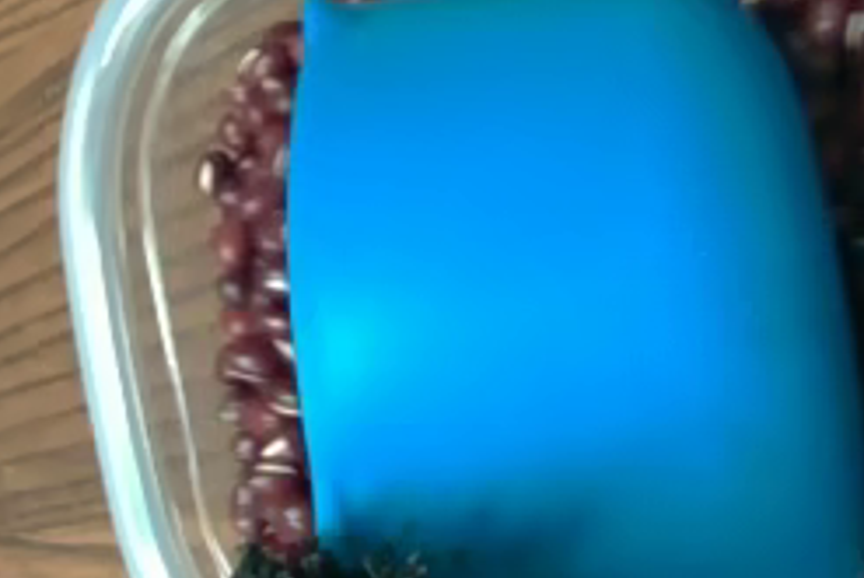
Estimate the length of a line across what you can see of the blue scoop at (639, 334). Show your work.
True size ~ 5.3 cm
Edges: (297, 372), (843, 312)
Apparent size = sqrt((843 - 297)**2 + (372 - 312)**2) = 549 px
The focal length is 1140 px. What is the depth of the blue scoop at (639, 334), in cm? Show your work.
Depth = focal length * true size / apparent size = 1140 * 5.3 / 549 = 11.0 cm
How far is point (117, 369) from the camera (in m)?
0.157
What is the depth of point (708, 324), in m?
0.103
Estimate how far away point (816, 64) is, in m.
0.129
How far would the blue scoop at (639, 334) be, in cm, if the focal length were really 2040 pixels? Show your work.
Depth = focal length * true size / apparent size = 2040 * 5.3 / 549 = 19.7 cm
